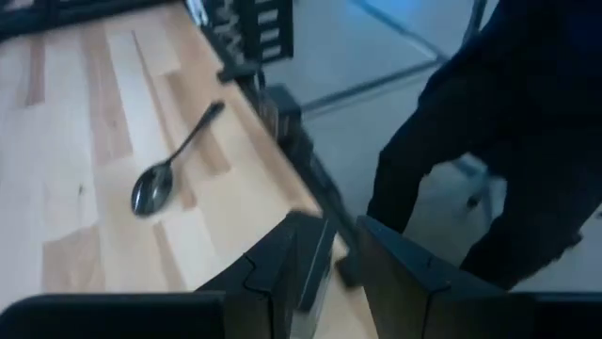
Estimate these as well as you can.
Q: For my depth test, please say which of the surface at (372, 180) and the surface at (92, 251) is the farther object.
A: the surface at (372, 180)
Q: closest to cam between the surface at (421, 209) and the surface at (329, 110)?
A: the surface at (421, 209)
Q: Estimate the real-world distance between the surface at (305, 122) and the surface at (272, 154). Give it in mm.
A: about 1241 mm
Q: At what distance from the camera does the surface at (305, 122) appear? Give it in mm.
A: about 1542 mm
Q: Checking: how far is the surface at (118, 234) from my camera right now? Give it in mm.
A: about 269 mm
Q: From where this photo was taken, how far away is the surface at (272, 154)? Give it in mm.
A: about 323 mm
